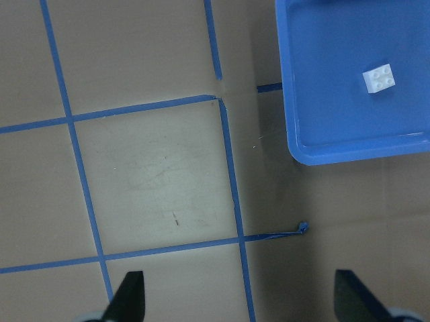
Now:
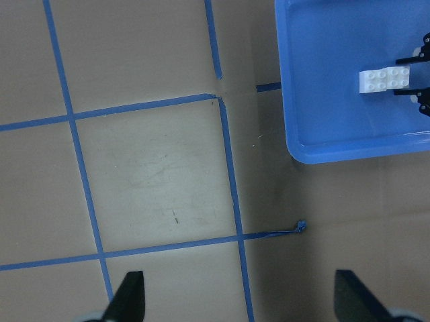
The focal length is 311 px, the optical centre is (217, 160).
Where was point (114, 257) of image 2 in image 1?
[114, 260]
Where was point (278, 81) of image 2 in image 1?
[279, 82]
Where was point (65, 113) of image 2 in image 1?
[64, 115]
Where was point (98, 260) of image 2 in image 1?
[98, 263]
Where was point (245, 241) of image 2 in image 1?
[246, 243]
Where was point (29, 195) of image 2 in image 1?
[29, 198]
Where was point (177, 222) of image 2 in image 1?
[178, 224]
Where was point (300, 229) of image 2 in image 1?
[302, 230]
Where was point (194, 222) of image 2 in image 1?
[195, 224]
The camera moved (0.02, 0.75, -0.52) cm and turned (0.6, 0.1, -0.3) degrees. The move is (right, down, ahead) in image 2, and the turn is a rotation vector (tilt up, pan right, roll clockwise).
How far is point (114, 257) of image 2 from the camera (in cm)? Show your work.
Match in image 1: (114, 260)
Lens distortion: small
Corrected for the turn = (114, 260) rotated by (-0.6, -0.1, 0.3) degrees = (113, 263)
Disparity in y = 263 − 257 = 6 px, too small to triangulate
Estimated depth ≈ 53.7 cm
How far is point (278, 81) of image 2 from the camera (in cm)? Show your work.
Match in image 1: (279, 82)
Lens distortion: small
Corrected for the turn = (279, 82) rotated by (-0.6, -0.1, 0.3) degrees = (279, 86)
Disparity in y = 86 − 81 = 5 px, too small to triangulate
Estimated depth ≈ 48.0 cm
